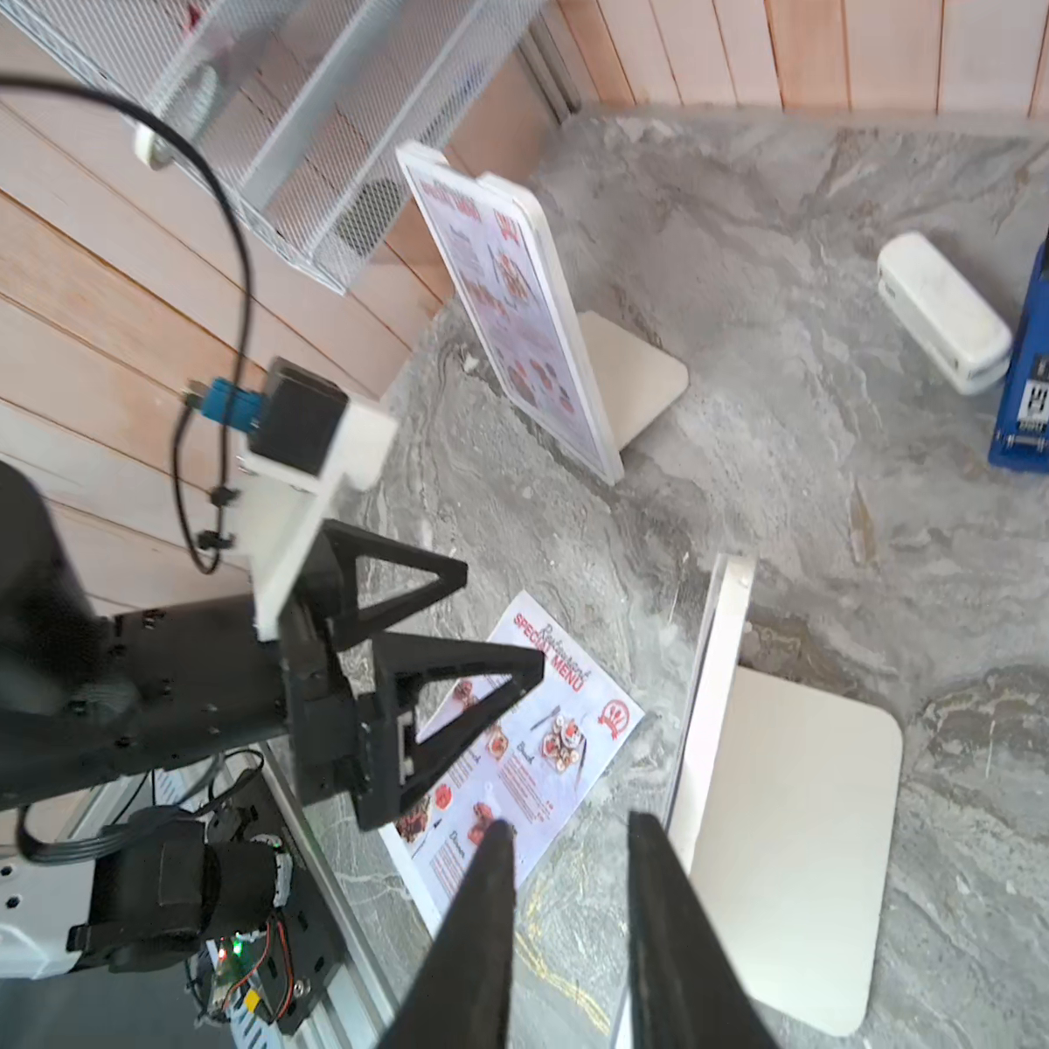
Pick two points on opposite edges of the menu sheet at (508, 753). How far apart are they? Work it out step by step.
True size ≈ 20.7 cm
Endpoints: (409, 892), (583, 651)
Size in the image = √((583 − 409)² + (892 − 651)²) = 297 px
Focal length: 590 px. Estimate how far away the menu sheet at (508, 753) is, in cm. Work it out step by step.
Depth = focal length × true size / size in the image = 590 × 20.7 / 297 = 41.1 cm
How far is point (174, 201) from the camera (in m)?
0.525
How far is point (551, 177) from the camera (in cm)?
67.5
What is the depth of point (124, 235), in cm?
51.2
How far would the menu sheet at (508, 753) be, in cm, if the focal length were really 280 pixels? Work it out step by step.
Depth = focal length × true size / size in the image = 280 × 20.7 / 297 = 19.5 cm
